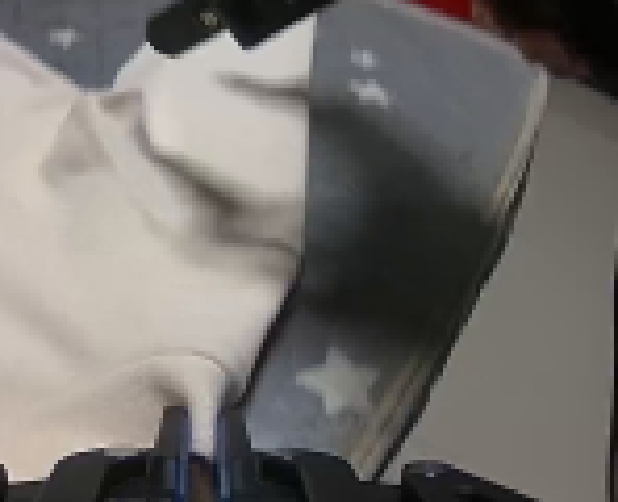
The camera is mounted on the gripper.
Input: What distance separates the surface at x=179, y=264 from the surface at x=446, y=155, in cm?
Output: 15.7
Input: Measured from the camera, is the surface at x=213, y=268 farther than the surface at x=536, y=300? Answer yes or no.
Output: no
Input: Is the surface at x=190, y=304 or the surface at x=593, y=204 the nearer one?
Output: surface at x=190, y=304
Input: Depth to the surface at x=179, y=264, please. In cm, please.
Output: 22.4
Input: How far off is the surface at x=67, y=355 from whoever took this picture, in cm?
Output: 18.8
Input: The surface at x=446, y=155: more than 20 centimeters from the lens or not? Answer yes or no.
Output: yes
